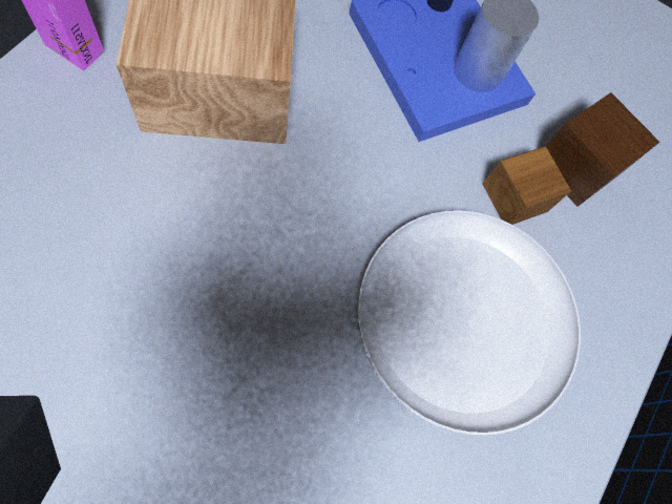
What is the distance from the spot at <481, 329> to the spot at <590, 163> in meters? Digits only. 0.150
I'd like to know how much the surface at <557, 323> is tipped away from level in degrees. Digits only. 34
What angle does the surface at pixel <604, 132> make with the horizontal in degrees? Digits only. 0
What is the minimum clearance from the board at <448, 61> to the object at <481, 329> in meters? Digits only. 0.072
